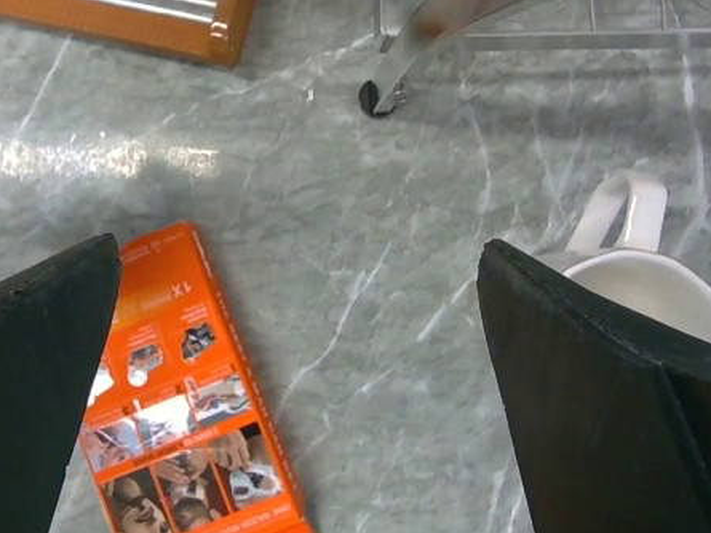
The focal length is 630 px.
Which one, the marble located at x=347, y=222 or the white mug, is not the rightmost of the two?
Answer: the marble
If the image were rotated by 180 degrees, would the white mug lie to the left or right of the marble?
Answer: left
